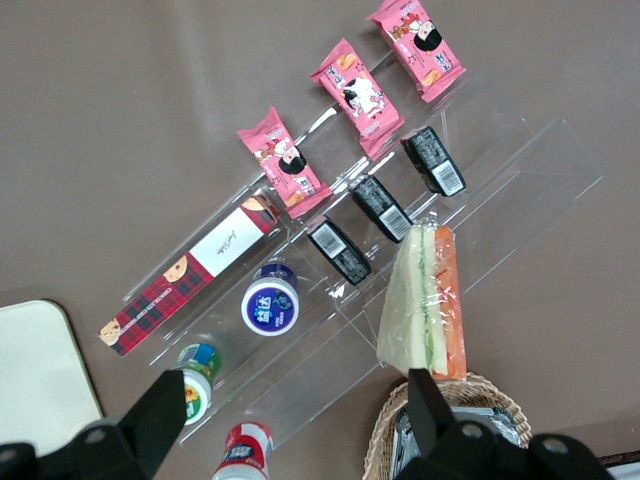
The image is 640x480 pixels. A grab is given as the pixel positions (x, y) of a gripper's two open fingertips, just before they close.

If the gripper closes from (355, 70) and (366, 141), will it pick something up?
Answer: No

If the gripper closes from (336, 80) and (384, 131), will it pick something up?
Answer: No

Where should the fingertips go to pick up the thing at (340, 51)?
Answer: [[327, 122], [384, 77]]

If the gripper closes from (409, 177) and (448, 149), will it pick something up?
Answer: Yes

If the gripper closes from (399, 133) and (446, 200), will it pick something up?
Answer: Yes

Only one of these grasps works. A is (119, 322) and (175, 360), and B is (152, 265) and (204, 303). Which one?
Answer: B

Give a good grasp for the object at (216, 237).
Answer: [[174, 252], [212, 290]]

